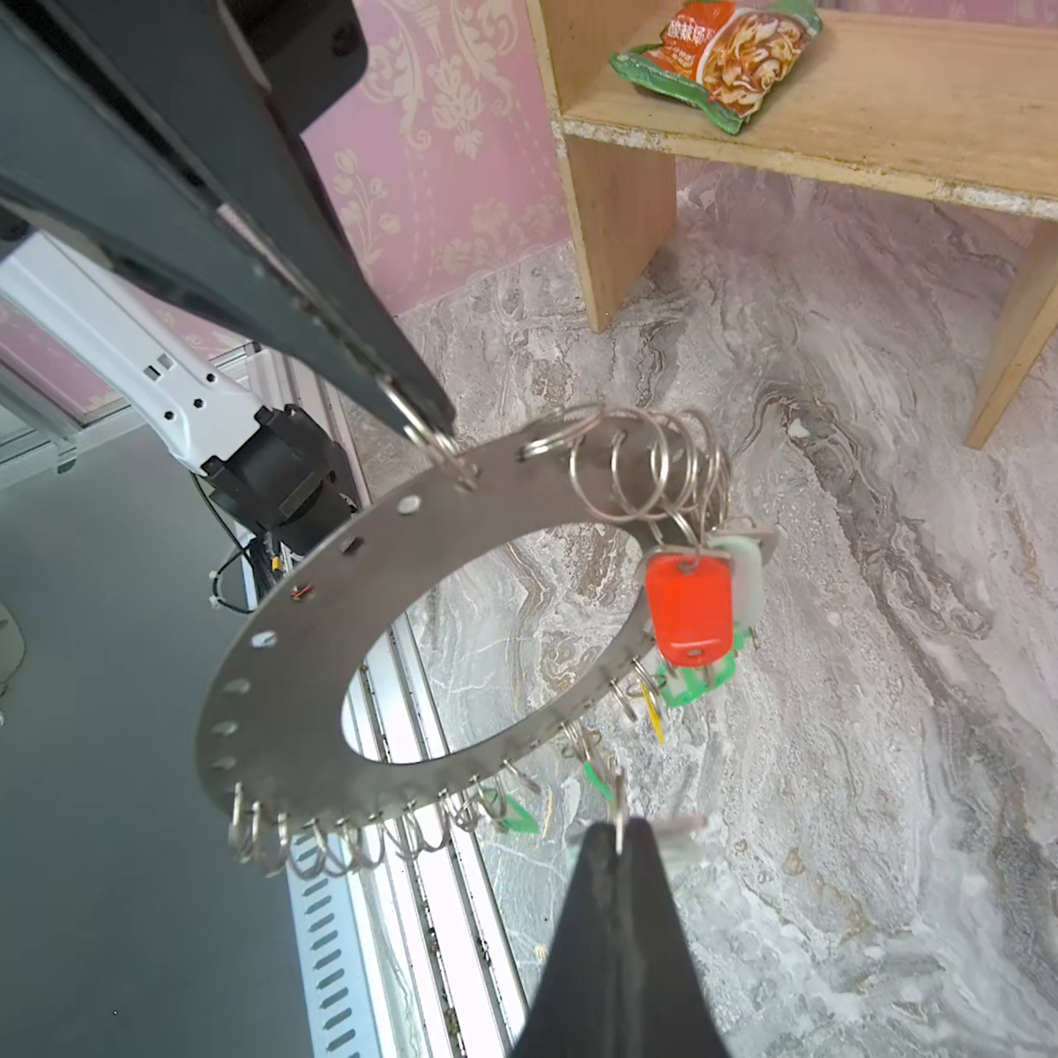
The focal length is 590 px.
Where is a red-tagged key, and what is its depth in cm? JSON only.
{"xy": [690, 582], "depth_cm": 14.8}
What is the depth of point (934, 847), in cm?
38.4
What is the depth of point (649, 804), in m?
0.417
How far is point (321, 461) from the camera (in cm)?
46.5
